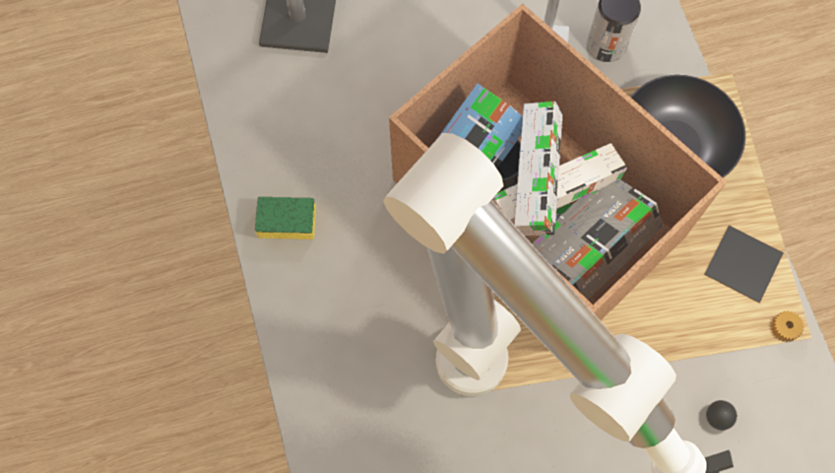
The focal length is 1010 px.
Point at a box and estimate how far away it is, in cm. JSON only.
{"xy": [600, 236], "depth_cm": 143.0}
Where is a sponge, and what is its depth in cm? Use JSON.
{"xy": [286, 218], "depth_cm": 152.3}
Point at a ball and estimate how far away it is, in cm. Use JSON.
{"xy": [721, 415], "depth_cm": 141.6}
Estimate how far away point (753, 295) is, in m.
1.511
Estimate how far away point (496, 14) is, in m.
1.680
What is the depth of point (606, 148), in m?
1.457
